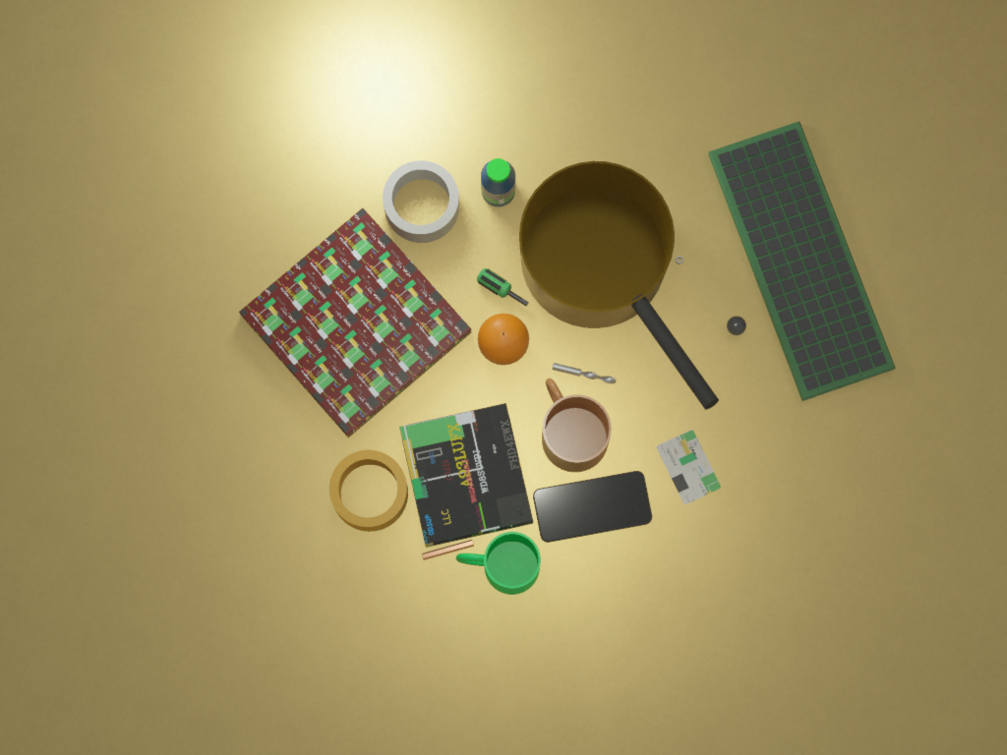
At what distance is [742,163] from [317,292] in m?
0.59

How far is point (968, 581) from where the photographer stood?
3099mm

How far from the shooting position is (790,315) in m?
3.15

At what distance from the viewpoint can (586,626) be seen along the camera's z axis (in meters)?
3.09

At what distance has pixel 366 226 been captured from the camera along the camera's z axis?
124.55 inches

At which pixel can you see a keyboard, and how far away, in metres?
(801, 261), 3.166 metres

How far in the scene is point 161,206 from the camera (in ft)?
10.48

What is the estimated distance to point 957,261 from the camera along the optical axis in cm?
318.0

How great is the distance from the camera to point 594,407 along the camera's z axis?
309.1cm

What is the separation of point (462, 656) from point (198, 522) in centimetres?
38.6

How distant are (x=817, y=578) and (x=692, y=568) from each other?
16.2cm

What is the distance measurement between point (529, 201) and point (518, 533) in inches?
16.85

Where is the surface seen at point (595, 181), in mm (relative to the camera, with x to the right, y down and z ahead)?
(122, -260, 3164)

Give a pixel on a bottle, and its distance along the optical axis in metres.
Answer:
[498, 182], 3.105 metres

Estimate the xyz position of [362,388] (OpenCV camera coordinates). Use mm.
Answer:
(-184, 15, 3122)

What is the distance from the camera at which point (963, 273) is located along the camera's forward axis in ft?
10.42
